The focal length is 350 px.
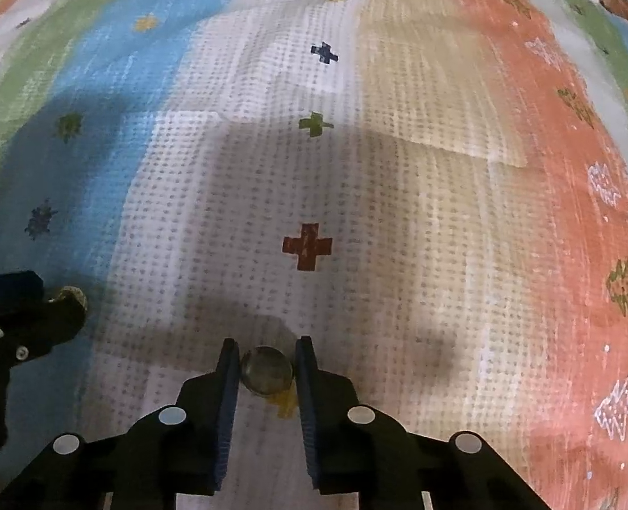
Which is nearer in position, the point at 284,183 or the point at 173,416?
the point at 173,416

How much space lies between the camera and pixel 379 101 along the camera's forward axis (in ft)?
0.540

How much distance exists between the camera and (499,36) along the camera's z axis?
20.8 centimetres

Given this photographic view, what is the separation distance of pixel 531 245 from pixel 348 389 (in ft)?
0.382

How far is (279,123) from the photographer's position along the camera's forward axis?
0.156 meters

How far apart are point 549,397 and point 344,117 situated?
0.162 metres

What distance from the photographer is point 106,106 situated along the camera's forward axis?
161 mm

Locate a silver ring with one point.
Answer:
[267,370]

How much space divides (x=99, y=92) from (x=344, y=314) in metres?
0.187

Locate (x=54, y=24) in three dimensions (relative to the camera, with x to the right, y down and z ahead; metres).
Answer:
(-0.231, -0.222, 0.203)

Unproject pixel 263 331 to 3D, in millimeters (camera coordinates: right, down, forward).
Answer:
(-18, 28, 125)

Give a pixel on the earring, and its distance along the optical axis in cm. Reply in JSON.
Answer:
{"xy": [73, 295], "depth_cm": 12.5}

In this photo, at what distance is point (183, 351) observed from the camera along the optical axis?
0.398 ft

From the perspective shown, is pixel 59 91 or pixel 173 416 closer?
pixel 173 416

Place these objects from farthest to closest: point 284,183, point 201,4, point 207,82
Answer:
point 201,4
point 207,82
point 284,183

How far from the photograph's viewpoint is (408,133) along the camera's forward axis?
0.520 ft

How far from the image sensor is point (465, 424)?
11.7cm

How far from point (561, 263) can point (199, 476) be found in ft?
0.570

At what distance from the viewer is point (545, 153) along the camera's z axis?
16.4cm
